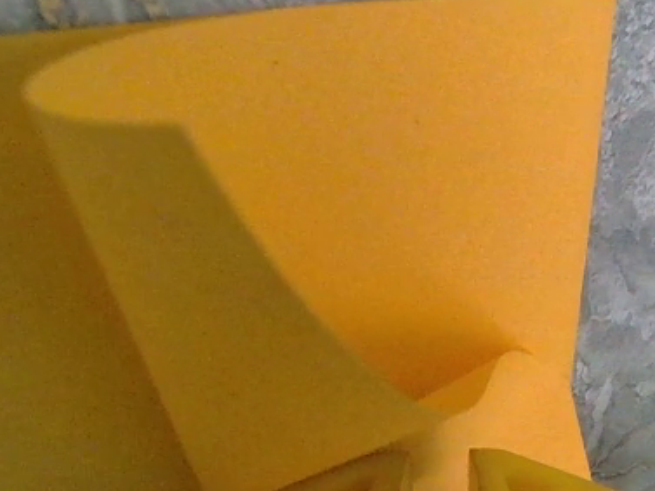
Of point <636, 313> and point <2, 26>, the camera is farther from point <636, 313>.
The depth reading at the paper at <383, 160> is 0.070 metres.
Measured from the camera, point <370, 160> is 0.069 metres away.
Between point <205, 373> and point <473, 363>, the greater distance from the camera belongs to point <473, 363>.
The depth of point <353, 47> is 0.063 metres.
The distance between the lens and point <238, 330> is 0.066 metres.
